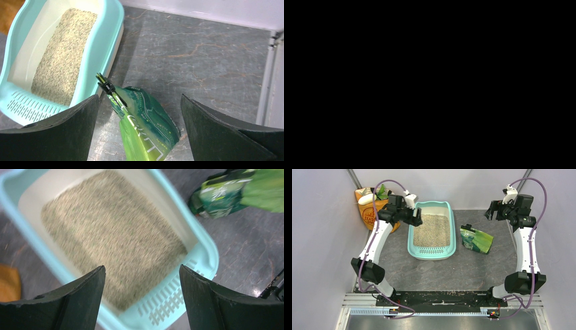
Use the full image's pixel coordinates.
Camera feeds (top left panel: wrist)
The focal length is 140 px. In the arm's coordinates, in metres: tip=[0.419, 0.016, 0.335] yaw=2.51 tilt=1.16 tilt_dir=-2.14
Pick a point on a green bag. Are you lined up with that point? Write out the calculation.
Green bag: pixel (147, 127)
Going straight down, the gripper lands at: (153, 111)
Offset right in the picture: about -0.010 m
Offset up in the picture: about -0.036 m
Picture right, in the arm's axes = (cos(yaw), sin(yaw)) = (cos(2.51), sin(2.51)) = (-0.807, 0.590)
Picture up, in the arm's axes = (-sin(yaw), cos(yaw)) = (-0.590, -0.807)
Move = offset right * picture right + offset up * picture up = -0.010 * (-0.807, 0.590) + (-0.036) * (-0.590, -0.807) = (0.029, 0.023) m
Goal = tip + move = (0.419, 0.016) + (0.029, 0.023) = (0.448, 0.039) m
Length of the move = sqrt(0.029^2 + 0.023^2) = 0.037 m
Lined up (within 0.02 m)? 0.037 >= 0.02, so no
